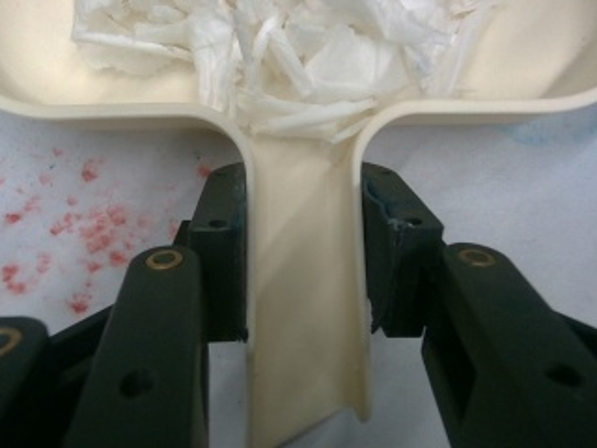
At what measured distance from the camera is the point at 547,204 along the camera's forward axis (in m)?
0.11

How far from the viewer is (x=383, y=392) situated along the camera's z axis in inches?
4.40

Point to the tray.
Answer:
[2,84]

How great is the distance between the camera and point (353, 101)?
96mm

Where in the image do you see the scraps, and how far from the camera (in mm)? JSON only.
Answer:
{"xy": [284, 56], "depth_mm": 92}

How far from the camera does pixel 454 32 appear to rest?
0.328ft

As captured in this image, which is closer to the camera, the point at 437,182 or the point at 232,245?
the point at 232,245

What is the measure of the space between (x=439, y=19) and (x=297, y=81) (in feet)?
0.12

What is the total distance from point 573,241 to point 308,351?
0.08 meters

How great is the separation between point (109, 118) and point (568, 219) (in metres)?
0.12

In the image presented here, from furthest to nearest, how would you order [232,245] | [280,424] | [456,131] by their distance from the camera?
[456,131] → [280,424] → [232,245]

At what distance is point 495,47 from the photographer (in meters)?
0.11

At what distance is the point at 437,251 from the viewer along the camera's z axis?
0.07 m

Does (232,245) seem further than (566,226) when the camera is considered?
No

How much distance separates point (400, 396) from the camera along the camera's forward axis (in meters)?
0.11

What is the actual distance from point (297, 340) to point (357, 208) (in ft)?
0.11

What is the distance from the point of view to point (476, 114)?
91mm

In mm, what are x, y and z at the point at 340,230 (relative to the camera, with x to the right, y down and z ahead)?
(10, 2, 98)

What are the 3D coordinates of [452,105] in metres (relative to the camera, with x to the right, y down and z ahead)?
(0.033, -0.026, 0.089)
